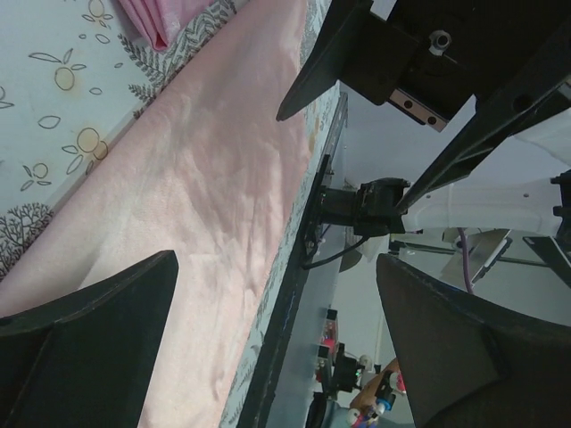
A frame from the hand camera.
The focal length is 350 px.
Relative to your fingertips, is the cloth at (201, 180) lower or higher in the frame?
Higher.

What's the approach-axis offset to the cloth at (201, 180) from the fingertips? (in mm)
About 84 mm.

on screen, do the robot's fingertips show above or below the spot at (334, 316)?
Above.

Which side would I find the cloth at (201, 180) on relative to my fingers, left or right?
Left.

